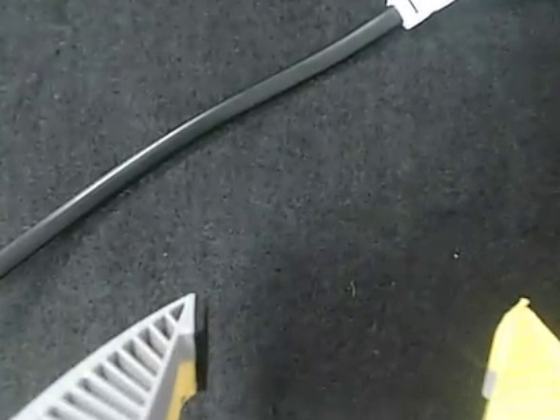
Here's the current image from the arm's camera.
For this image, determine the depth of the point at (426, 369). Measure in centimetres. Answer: Roughly 14.8 centimetres.
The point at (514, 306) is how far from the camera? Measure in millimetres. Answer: 150 millimetres from the camera.
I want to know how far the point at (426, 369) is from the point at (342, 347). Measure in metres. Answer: Around 0.020 metres.
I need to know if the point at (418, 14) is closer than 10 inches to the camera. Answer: Yes
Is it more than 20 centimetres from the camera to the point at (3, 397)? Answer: No
